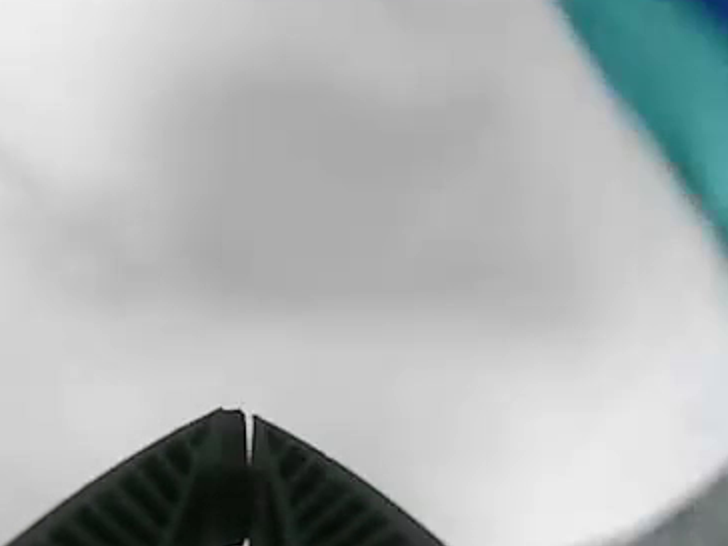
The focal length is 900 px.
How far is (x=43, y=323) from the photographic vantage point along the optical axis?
215mm

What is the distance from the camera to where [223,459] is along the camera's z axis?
0.12 meters

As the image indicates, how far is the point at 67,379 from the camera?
8.65 inches

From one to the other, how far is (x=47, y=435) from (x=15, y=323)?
0.03m

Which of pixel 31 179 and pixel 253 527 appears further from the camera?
pixel 31 179

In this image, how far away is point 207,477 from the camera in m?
0.11

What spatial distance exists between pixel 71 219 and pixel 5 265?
0.068ft

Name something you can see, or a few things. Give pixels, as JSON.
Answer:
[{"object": "white shirt", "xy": [249, 151]}]

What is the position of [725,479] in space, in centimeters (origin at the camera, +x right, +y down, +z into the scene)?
(9.9, 5.7, 25.5)

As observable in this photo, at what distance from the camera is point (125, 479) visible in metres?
0.11

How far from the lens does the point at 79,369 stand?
0.22 metres

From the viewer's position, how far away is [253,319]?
0.679 ft

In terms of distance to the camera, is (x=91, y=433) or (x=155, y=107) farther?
(x=91, y=433)

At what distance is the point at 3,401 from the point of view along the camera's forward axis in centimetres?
21.9

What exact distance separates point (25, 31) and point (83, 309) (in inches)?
2.56

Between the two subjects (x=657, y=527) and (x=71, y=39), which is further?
(x=657, y=527)

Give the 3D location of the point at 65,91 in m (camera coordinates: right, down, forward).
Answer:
(-0.066, -0.040, 0.197)
